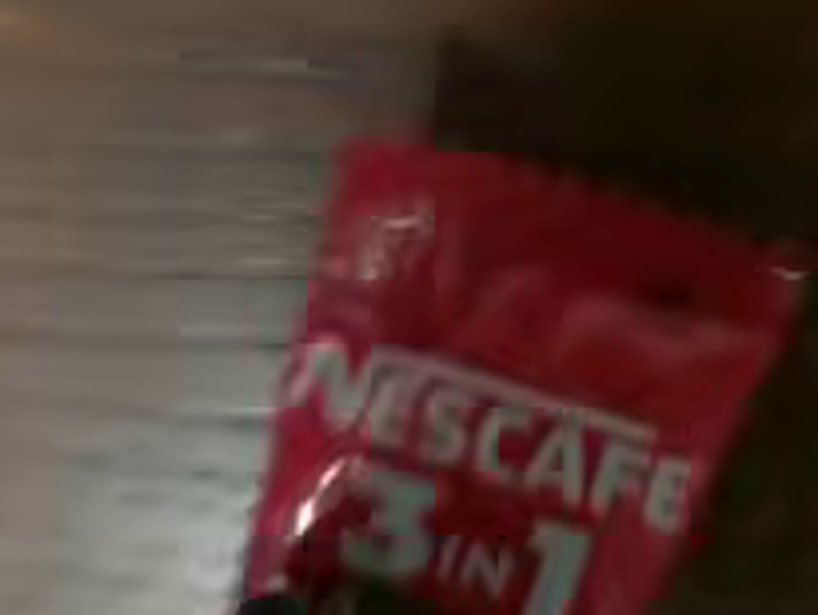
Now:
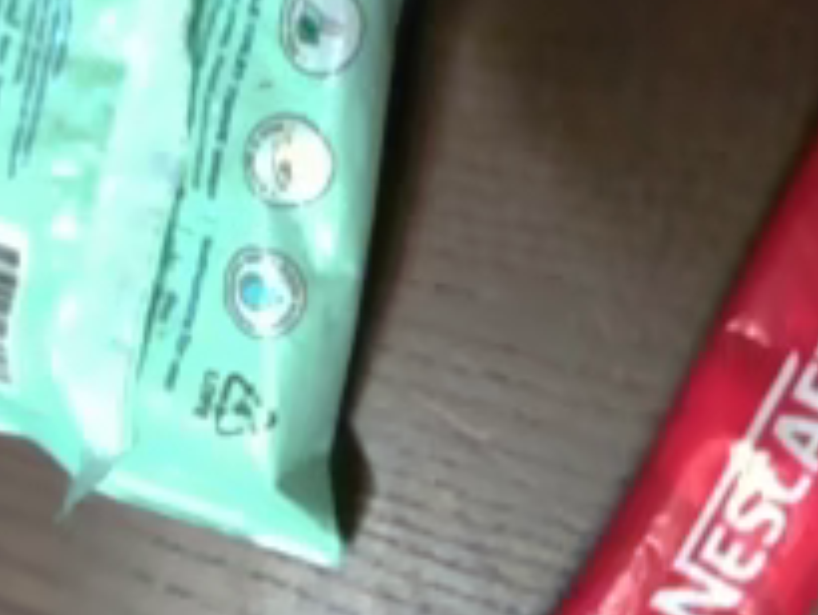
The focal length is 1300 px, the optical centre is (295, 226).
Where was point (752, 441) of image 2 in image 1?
out of view
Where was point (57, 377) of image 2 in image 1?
out of view
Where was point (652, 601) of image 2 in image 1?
out of view
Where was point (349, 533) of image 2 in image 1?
out of view
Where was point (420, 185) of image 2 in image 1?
out of view
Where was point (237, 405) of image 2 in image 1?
out of view
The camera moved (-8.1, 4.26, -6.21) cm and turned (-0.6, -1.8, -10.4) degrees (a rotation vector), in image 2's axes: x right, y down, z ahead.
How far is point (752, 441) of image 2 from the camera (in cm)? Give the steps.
In image 1: out of view, so can't triangulate
Estimated depth ≈ 17.2 cm
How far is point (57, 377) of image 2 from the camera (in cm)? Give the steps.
In image 1: out of view, so can't triangulate
Estimated depth ≈ 19.4 cm
